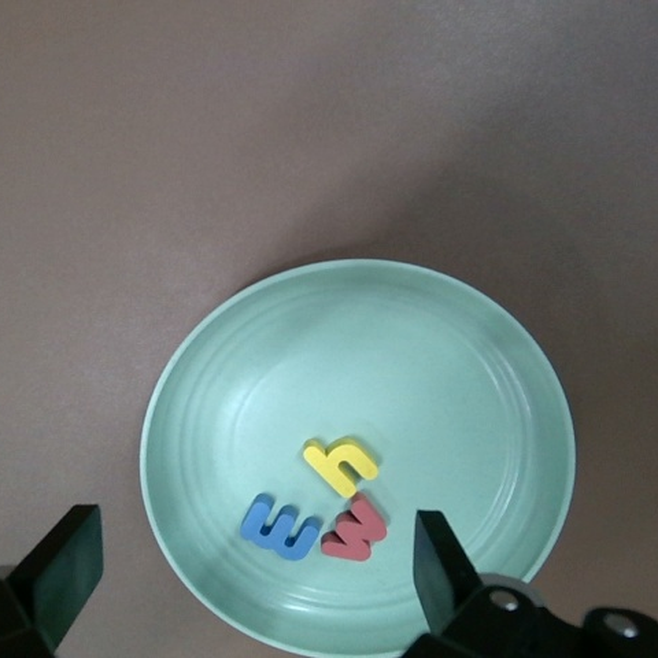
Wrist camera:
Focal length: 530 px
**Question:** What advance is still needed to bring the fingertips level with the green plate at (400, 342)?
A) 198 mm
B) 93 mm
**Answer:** B)

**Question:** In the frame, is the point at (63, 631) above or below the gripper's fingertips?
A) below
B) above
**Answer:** A)

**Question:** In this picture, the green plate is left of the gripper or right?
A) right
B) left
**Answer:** A)

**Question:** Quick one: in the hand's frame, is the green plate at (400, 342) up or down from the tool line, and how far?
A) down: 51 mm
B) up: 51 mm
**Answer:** B)

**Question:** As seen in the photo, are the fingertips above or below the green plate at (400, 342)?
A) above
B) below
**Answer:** B)

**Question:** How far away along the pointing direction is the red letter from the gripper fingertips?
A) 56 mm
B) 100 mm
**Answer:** B)

